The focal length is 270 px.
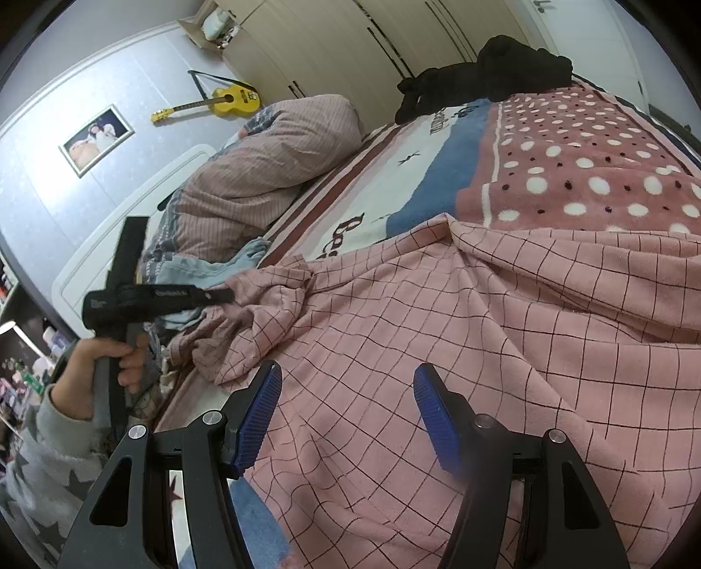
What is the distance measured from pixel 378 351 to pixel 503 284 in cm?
8.7

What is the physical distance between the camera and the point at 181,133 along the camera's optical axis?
1441 mm

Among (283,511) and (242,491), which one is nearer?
(283,511)

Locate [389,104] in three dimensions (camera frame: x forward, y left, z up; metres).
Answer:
(1.474, -0.309, 1.315)

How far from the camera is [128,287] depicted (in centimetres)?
18.3

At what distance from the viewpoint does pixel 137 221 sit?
20.7cm

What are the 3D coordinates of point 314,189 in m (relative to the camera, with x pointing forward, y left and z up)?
(0.720, 0.083, 0.307)

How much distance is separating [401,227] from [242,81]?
8.401 feet

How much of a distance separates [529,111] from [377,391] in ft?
1.76

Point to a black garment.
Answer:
[495, 70]

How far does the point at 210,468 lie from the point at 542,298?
157 millimetres

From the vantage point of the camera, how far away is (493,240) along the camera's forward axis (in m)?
0.14

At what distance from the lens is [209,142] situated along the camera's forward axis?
5.309 feet

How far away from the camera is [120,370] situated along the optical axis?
0.19 metres

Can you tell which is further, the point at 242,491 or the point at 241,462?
the point at 242,491

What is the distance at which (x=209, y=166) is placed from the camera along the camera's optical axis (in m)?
0.61

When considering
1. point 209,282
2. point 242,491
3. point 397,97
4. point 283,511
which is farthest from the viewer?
point 397,97

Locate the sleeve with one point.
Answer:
[48, 455]

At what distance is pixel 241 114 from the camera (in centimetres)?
177.0
